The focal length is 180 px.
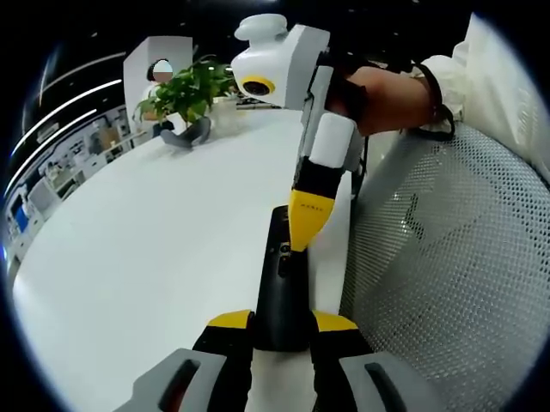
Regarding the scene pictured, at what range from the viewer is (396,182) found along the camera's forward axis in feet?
0.535

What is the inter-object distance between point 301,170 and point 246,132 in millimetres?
566

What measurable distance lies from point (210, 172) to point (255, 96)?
0.739ft

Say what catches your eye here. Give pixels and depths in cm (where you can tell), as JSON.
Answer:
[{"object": "white mesh chair", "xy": [447, 257]}, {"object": "potted plant", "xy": [185, 90], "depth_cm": 40.8}, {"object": "white table", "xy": [129, 240], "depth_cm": 18.1}, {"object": "black remote control", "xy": [279, 279], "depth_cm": 13.3}]

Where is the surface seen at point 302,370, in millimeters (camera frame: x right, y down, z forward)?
(12, 100, 90)

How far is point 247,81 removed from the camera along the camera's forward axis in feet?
0.373

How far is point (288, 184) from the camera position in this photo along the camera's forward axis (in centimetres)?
27.4

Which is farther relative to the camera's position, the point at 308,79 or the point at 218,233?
the point at 218,233

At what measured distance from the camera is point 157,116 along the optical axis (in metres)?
0.461

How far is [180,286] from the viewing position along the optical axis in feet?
0.459

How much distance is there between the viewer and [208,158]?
0.386 m

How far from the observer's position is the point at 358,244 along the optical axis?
0.595ft

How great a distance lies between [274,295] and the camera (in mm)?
123

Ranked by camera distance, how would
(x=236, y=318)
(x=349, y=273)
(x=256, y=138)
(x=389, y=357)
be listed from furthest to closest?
1. (x=256, y=138)
2. (x=349, y=273)
3. (x=236, y=318)
4. (x=389, y=357)

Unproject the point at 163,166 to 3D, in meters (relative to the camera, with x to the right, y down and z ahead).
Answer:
(-0.318, -0.142, 0.385)

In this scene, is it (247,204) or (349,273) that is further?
(247,204)

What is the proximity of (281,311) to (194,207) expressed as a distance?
0.633ft

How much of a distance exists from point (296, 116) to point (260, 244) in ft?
3.059
